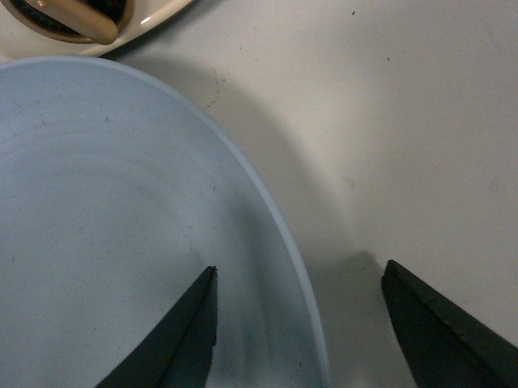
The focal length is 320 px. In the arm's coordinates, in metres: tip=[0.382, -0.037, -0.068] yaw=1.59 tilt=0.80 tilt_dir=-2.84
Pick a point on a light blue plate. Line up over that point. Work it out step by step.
Light blue plate: pixel (128, 194)
Where the gripper would land: (284, 270)
Gap right in the picture: about -0.063 m
Gap up in the picture: about 0.029 m
Picture right, in the arm's axes = (cos(yaw), sin(yaw)) = (cos(1.59), sin(1.59)) = (-0.019, 1.000)
Picture up, in the arm's axes = (-sin(yaw), cos(yaw)) = (-1.000, -0.019)
Move = gap right * picture right + gap up * picture up = -0.063 * (-0.019, 1.000) + 0.029 * (-1.000, -0.019) = (-0.028, -0.064) m
New position = tip + move = (0.382, -0.037) + (-0.028, -0.064) = (0.354, -0.101) m
Length of the move = sqrt((-0.028)^2 + (-0.064)^2) = 0.070 m
Lined up before moving (within 0.02 m)? 0.070 >= 0.02, so no
